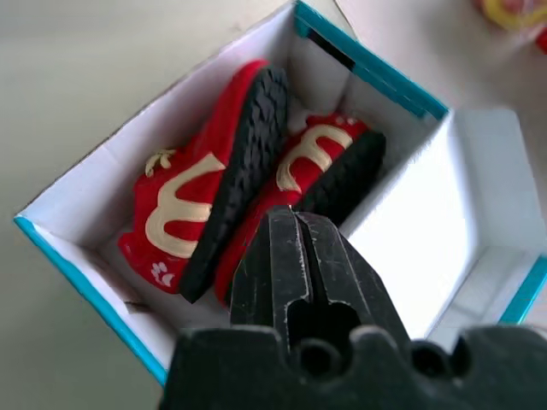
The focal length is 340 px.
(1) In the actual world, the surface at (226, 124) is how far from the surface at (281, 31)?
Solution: Roughly 7.7 centimeters in a straight line.
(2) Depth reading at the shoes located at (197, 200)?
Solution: The depth is 18.8 centimeters.
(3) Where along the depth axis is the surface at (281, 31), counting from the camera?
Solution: 21.6 centimeters or so.
